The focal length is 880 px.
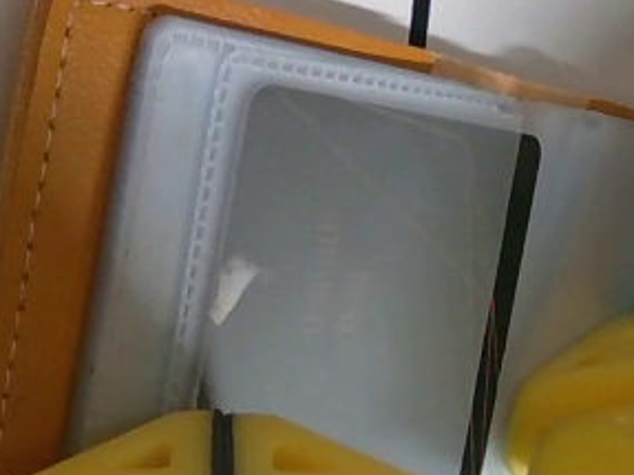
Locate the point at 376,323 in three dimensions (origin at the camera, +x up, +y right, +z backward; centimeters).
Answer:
(-1.0, 0.7, -11.3)

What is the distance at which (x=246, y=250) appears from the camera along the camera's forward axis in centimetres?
9.5

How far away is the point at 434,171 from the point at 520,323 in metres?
0.035

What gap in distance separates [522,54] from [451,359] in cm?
5.2

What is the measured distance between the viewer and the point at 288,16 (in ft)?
0.329

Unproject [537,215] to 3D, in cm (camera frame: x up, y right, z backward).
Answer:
(0.4, 3.2, -13.5)

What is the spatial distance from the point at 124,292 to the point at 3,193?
16 millimetres

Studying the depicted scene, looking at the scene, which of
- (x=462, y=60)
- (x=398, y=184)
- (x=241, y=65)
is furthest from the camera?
(x=462, y=60)

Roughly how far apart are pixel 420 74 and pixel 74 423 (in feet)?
0.189

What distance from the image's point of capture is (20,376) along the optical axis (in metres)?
0.085

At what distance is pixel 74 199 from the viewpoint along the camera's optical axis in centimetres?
8.4

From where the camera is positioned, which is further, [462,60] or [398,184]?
[462,60]

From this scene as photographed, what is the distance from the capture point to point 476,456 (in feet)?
0.446

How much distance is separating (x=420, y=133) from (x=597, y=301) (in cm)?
6.0

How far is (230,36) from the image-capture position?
88 mm

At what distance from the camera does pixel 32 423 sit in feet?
0.285

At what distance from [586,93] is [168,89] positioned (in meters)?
0.099

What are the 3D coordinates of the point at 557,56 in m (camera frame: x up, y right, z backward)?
(0.031, 0.041, -0.152)

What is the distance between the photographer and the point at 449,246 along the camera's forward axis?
0.120 meters

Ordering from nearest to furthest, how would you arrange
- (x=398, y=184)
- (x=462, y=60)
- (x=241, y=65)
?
(x=241, y=65) → (x=398, y=184) → (x=462, y=60)

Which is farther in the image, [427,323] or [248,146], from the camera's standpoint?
[427,323]

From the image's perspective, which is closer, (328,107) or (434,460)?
(328,107)

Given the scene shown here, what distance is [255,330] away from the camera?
9.9 centimetres
